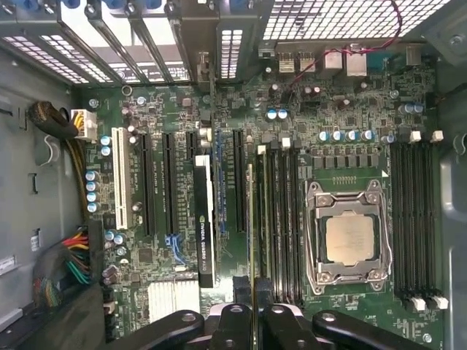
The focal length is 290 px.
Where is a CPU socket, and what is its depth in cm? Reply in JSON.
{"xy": [347, 248], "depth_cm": 25.6}
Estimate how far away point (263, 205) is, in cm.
25.8
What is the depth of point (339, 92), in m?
0.261
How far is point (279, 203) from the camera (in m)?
0.259
